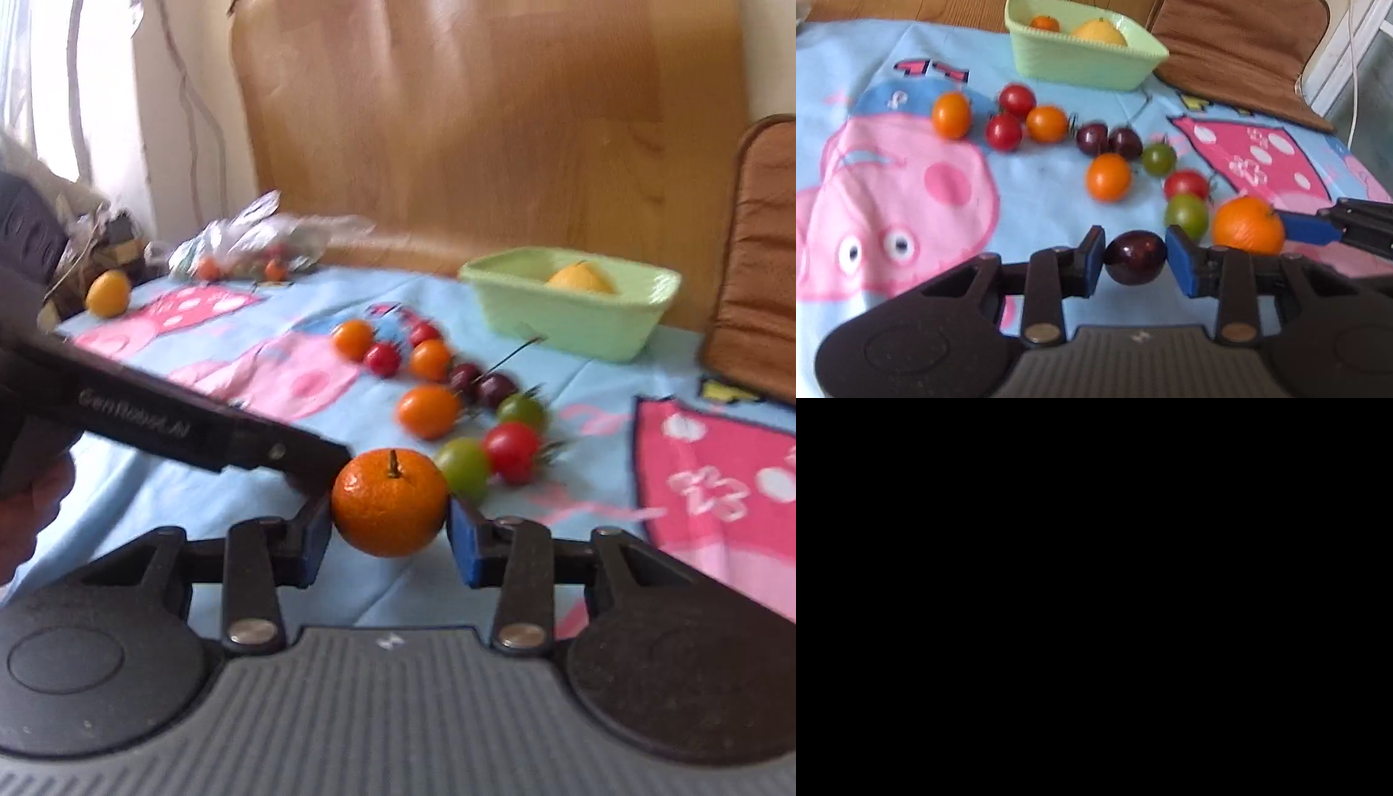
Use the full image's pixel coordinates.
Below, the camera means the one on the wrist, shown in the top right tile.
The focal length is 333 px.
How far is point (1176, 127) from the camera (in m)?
0.323
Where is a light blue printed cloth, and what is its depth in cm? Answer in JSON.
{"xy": [1042, 189], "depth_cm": 20.1}
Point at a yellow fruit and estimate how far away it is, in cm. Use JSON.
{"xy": [1099, 31], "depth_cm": 31.0}
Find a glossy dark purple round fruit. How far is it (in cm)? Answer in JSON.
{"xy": [1135, 256], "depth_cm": 13.8}
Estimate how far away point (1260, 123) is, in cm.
42.7
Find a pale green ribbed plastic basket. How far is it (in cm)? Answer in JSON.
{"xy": [1077, 64], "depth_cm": 30.2}
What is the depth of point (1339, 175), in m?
0.405
